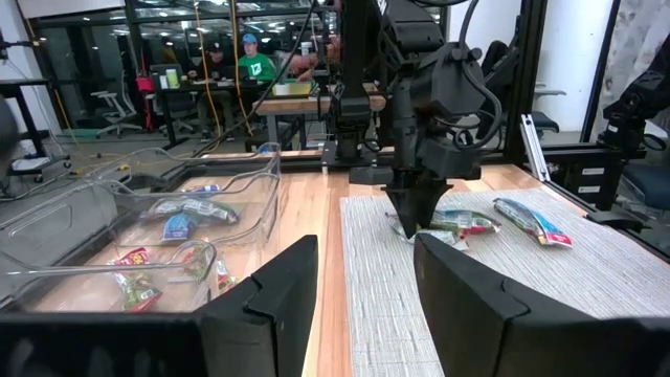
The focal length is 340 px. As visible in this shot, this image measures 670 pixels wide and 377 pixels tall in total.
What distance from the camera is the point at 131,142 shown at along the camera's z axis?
376.4 cm

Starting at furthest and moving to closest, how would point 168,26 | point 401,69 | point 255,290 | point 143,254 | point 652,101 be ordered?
point 168,26 → point 652,101 → point 143,254 → point 401,69 → point 255,290

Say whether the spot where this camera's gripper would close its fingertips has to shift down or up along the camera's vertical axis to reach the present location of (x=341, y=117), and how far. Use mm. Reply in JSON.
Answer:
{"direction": "up", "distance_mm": 167}

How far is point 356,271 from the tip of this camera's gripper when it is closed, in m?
0.31

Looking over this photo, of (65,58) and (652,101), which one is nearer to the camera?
(652,101)

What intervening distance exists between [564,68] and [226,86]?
3.18 m

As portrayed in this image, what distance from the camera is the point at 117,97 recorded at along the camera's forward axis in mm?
3850

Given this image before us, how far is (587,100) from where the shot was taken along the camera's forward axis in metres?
2.97

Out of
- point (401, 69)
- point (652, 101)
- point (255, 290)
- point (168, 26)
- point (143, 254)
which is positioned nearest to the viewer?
point (255, 290)

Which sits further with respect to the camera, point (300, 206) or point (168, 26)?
point (168, 26)

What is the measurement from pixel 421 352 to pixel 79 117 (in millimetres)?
4819

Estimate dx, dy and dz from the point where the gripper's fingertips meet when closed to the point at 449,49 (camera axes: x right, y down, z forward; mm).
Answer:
(106, -167, 242)

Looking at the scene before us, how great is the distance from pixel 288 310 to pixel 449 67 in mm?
343

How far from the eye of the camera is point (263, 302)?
64mm

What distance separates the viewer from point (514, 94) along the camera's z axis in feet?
2.27

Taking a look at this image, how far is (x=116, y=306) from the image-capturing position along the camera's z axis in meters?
0.36

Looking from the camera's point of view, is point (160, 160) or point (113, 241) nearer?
point (113, 241)

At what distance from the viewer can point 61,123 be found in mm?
3748

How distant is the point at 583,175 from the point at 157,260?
0.84 m

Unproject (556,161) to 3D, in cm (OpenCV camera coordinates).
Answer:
(47.6, -6.5, 73.3)

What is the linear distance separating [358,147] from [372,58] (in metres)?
0.19

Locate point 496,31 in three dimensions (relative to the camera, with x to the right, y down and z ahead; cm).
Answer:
(158.4, -159.3, 334.9)

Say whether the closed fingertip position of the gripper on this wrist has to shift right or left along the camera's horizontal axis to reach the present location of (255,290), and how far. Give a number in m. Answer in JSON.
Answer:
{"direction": "left", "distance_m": 0.027}

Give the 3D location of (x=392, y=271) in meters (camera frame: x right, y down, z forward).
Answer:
(0.065, 0.096, 0.408)

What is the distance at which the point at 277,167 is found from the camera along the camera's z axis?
2.426 ft

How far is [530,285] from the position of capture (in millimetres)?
369

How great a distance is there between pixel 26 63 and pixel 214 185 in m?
4.25
